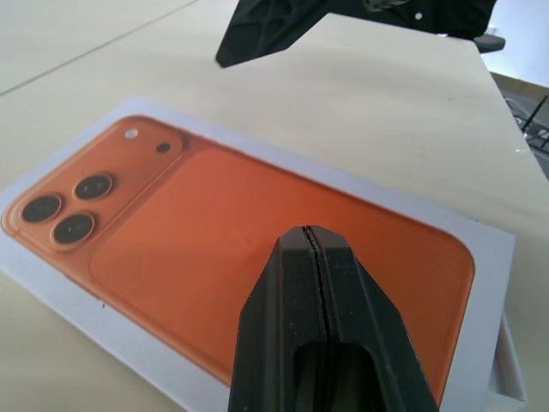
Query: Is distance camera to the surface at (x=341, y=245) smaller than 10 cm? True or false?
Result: true
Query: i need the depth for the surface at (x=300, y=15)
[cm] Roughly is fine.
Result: Roughly 14 cm.
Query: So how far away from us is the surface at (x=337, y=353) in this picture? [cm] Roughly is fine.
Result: Looks like 6 cm.
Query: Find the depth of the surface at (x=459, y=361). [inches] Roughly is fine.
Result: Depth: 4 in.
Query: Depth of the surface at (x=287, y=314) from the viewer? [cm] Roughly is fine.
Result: 6 cm from the camera.
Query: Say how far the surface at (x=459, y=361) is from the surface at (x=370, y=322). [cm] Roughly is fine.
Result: Just about 5 cm.
